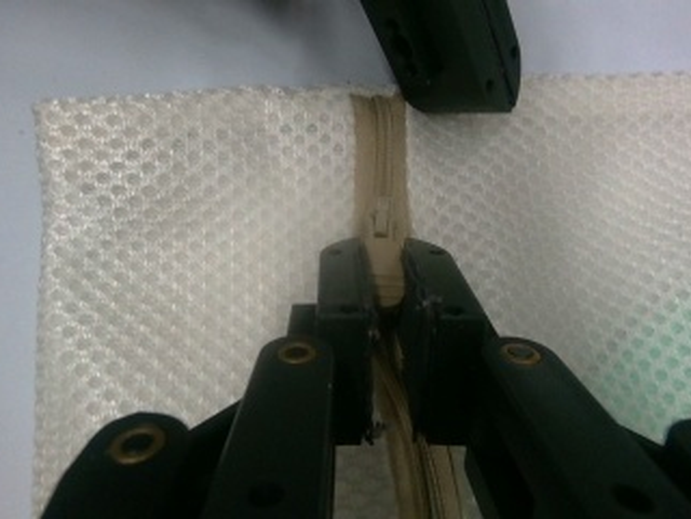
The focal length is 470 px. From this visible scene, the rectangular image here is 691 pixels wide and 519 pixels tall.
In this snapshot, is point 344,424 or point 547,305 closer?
point 344,424

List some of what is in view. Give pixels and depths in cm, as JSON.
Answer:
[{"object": "slider", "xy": [378, 221], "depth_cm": 10.3}]

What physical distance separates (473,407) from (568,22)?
0.13 metres

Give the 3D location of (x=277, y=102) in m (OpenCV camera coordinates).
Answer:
(-0.018, -0.041, 0.121)

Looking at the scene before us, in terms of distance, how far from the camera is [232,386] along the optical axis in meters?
0.11

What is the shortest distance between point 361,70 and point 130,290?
85mm

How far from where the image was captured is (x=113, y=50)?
0.13m

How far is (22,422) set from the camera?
0.339 feet

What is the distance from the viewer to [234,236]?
11.4cm

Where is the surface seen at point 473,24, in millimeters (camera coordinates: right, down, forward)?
(26, -47, 94)

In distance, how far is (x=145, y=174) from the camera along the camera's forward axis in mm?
112

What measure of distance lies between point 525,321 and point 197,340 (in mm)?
80

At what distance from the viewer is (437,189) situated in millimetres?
123

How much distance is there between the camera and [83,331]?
106mm

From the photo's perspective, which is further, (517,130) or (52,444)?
(517,130)

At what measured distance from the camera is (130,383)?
0.10 metres

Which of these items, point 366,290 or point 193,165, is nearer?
point 366,290

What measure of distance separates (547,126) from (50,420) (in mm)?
145
